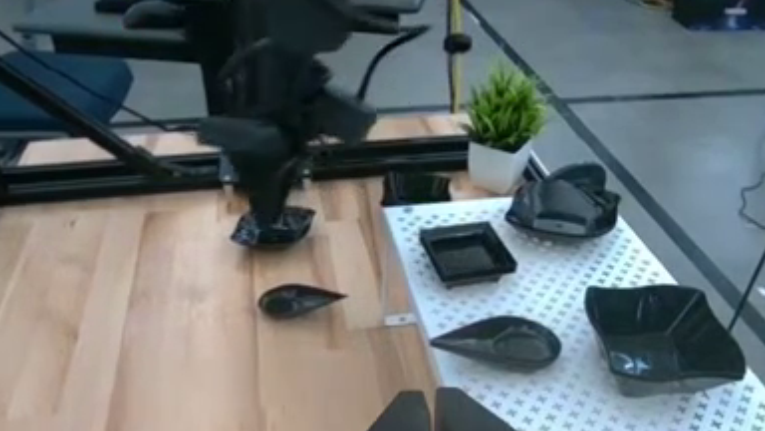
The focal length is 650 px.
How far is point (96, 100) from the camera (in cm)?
133.6
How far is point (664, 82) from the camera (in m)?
3.406
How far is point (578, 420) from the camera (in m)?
0.416
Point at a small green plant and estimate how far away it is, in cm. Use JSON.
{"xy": [507, 102], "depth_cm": 81.0}
